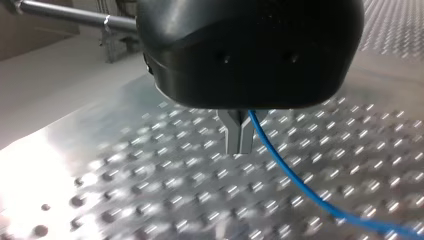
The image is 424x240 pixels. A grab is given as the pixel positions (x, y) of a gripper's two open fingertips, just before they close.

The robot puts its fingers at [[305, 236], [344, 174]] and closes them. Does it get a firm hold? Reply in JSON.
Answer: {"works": false, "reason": "slips"}

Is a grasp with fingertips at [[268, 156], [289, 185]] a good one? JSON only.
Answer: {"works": true}

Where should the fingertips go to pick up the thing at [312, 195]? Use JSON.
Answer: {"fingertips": [[262, 204], [289, 148]]}

